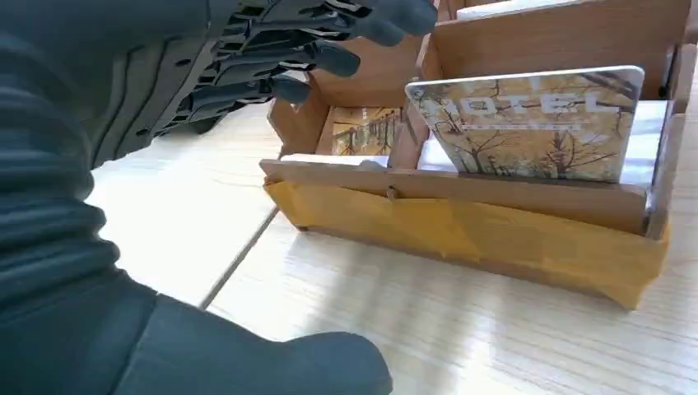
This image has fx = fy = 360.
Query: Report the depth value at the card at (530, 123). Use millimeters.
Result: 101 mm.
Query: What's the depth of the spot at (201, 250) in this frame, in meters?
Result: 0.312 m.
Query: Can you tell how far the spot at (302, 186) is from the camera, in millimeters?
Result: 220 mm.
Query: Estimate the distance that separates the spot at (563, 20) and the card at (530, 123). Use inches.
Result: 3.3 in.
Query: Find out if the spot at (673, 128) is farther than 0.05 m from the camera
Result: Yes.
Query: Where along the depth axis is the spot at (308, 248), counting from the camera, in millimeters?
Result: 256 mm.
